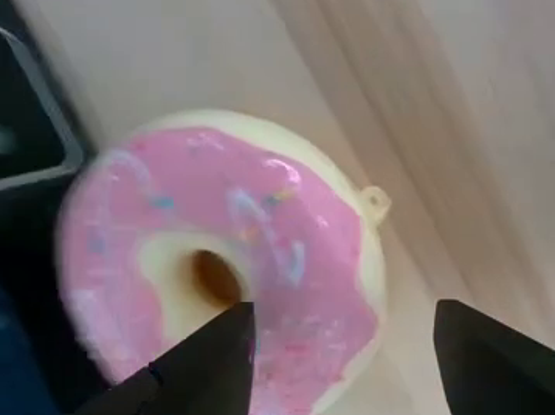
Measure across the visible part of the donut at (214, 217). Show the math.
Physical span ≈ 7.5 cm
Edge pixels: (66, 201), (379, 328)
Span in pixels = √((379 - 66)² + (328 - 201)²) = 338 px
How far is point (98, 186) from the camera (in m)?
0.108
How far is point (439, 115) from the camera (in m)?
0.113
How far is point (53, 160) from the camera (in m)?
0.130
